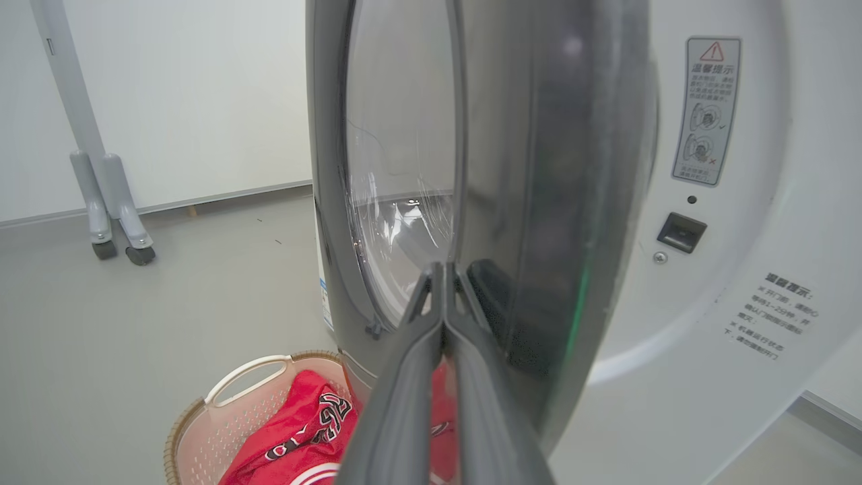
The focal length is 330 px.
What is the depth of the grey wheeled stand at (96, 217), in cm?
84.4
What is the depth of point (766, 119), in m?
0.176
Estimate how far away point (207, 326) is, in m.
0.755
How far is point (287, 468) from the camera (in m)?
0.411
